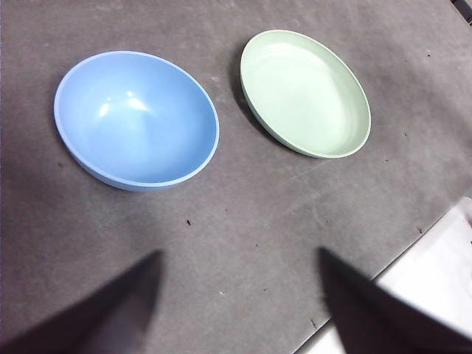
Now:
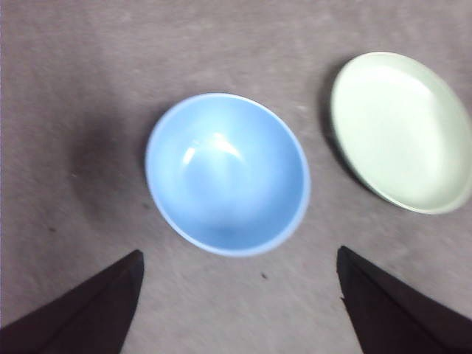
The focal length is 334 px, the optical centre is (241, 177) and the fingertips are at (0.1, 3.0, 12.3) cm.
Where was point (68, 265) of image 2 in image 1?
out of view
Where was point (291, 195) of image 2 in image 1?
[204, 141]
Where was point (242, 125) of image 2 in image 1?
[154, 83]
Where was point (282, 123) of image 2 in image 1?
[192, 79]
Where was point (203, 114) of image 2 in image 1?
[113, 71]
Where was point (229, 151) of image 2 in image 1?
[143, 109]
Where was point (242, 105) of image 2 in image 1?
[151, 63]
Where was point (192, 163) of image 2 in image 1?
[105, 118]
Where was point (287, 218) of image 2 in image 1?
[203, 160]
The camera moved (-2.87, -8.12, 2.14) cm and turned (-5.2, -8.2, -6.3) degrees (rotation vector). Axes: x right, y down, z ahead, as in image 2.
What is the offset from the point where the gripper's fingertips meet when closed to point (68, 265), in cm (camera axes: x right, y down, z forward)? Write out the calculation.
Match in image 1: out of view, so can't triangulate
Estimated depth ≈ 26.6 cm
Right of the camera ≈ -13.6 cm
Down from the camera ≈ 7.0 cm
From the fingertips = (right, down, depth) − fingertips = (-13.6, 7.0, 26.6) − (0.1, 3.0, 12.3) = (-13.7, 4.0, 14.3) cm
Is that point where the fingertips would close? no
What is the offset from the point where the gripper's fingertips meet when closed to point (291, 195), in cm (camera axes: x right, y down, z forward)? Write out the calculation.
Match in image 1: (204, 141)
Lens distortion: small
With the camera's turn undone = (204, 141) rotated by (5.2, 8.2, 6.3) degrees = (258, 109)
Shift in y = 109 − 195 = -86 px
Pixels from centre = 109 − 177 = -68 px
Depth = (focal length × move down − pixels from centre × move ahead) / shift = (334 × (-8.12) − (-68) × 2.14) / (-86) = (-2712.08 − (-145.52)) / (-86) = -2566.56 / (-86) = 29.8 cm
Right of the camera = (x − centre x) × depth / focal length = (291 − 241) × 29.8 / 334 = 4.5 cm
Down from the camera = (y − centre y) × depth / focal length = (195 − 177) × 29.8 / 334 = 1.6 cm
From the fingertips = (right, down, depth) − fingertips = (4.5, 1.6, 29.8) − (0.1, 3.0, 12.3) = (4.4, -1.4, 17.5) cm
Is that point where the fingertips would close? no
